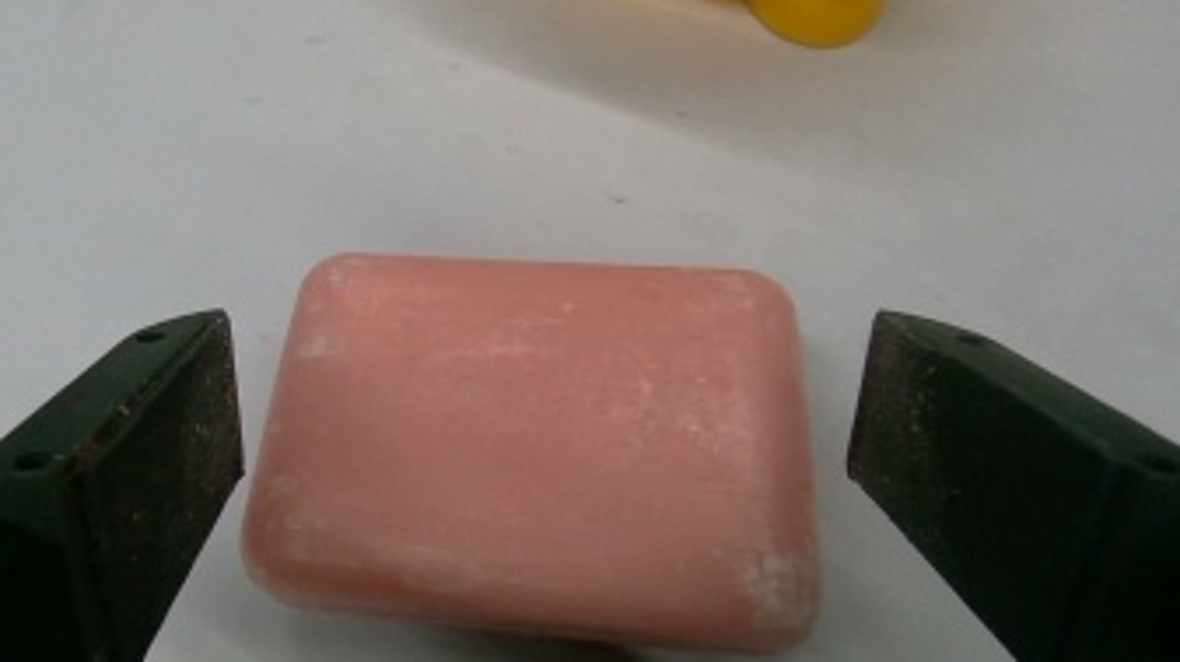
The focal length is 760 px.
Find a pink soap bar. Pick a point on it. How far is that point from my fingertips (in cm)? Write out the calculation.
Where the fingertips would meet: pixel (542, 366), depth ≈ 11.2 cm
Pink soap bar: pixel (530, 467), depth ≈ 10.2 cm
Ahead = object depth - fingertip depth = 10.2 - 11.2 = -1.0 cm
Right of the fingertips ≈ -0.2 cm
Down from the fingertips ≈ 1.3 cm
Straight-line distance = √(ahead² + right² + down²) = √((-1.0)² + (-0.2)² + 1.3²) = 1.7 cm
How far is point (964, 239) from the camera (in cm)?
14.3
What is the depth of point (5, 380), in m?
0.148
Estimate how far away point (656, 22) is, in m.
0.178
